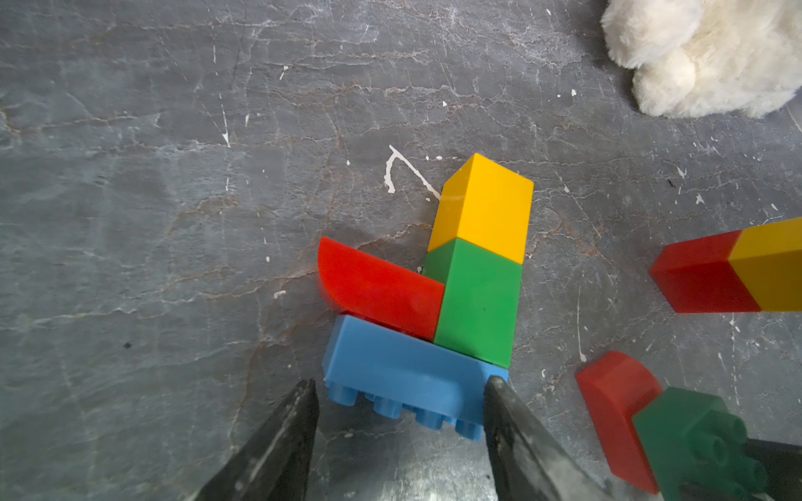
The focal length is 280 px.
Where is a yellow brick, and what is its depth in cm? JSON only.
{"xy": [485, 207], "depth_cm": 11.8}
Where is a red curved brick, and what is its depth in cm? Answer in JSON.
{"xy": [376, 291], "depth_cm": 9.6}
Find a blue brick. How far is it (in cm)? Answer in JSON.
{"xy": [404, 376], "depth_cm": 9.3}
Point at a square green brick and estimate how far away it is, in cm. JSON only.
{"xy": [477, 303], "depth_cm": 10.7}
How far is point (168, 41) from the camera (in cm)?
12.6
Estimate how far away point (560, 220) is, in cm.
17.2
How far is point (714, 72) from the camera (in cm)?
19.6
